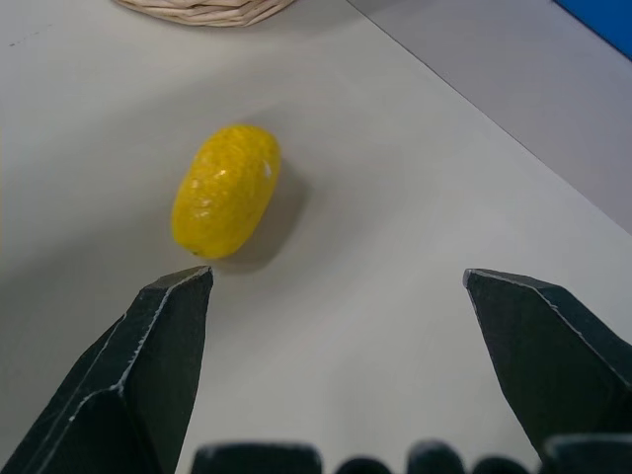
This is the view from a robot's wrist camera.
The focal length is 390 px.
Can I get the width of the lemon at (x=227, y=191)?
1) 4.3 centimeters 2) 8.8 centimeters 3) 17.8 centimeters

1) 4.3 centimeters

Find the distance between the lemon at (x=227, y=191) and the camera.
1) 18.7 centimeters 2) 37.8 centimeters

1) 18.7 centimeters

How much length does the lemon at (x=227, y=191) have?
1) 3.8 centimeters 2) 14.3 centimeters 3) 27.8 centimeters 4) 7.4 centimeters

4) 7.4 centimeters

